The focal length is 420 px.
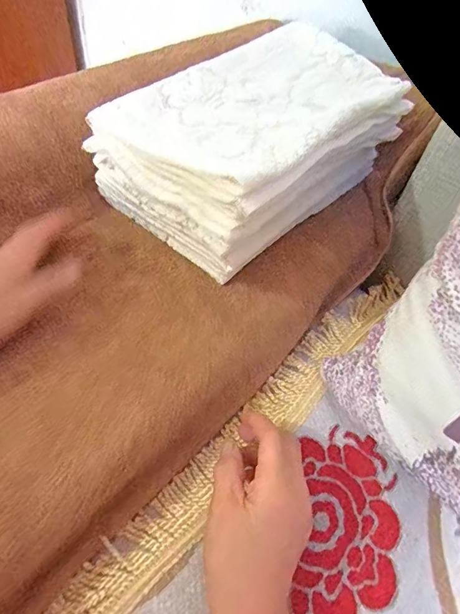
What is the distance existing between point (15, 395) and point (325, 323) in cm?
32.4

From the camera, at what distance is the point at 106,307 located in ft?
1.32

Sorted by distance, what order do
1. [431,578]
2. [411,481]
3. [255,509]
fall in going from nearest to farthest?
[255,509], [431,578], [411,481]

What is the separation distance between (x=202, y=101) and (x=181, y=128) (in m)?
0.06

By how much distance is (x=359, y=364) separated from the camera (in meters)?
0.39

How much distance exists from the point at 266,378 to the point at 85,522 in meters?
0.21

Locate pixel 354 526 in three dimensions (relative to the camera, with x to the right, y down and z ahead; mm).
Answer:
(102, 180, 344)

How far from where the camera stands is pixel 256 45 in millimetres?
518

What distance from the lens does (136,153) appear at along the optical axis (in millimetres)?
392

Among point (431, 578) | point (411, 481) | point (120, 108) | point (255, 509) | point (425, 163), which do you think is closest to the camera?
point (255, 509)

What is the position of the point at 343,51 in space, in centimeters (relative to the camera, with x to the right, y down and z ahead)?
(14.4, -32.4, 53.4)

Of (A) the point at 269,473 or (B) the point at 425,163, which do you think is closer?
(A) the point at 269,473

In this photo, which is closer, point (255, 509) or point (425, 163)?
point (255, 509)

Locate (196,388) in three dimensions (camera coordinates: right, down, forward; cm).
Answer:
(-3.0, 7.2, 37.3)

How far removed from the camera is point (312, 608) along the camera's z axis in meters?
0.31

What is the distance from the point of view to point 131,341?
0.38 m

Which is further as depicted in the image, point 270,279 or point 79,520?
point 270,279

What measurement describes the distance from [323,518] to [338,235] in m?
0.32

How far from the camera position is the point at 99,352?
0.37 meters

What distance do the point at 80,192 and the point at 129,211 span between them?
0.216ft

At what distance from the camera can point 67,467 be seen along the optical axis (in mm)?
310

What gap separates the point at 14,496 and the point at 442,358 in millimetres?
321

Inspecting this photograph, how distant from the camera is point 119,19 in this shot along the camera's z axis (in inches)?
48.94
